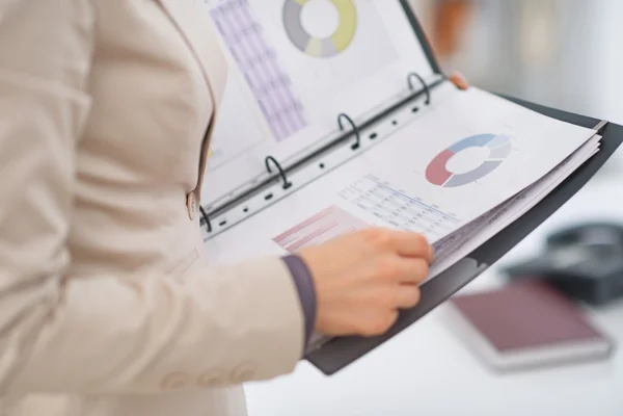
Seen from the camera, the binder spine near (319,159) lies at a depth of 1.0 m.
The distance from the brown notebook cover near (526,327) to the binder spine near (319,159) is 0.6 m.
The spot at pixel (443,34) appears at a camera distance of 1.8 m.
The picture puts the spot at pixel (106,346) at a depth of 0.7 m.
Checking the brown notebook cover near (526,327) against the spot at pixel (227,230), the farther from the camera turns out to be the brown notebook cover near (526,327).
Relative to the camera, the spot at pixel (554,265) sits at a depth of 1.5 m.
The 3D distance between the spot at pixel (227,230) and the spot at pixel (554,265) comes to 0.7 m.
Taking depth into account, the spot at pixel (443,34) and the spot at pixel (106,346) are 1.2 m apart.
